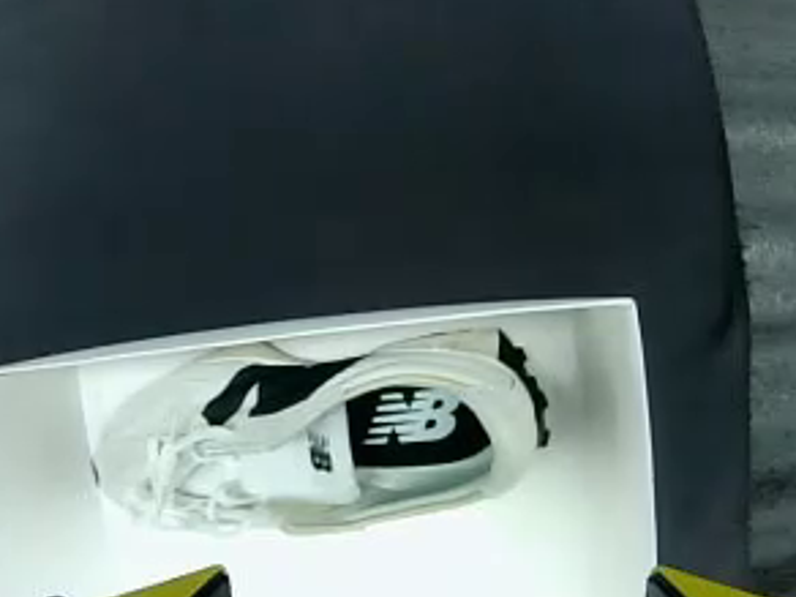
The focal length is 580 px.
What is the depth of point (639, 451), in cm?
21.8
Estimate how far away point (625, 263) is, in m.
0.34
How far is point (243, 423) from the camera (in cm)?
29.4
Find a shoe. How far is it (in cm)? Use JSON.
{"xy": [257, 434], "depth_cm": 29.1}
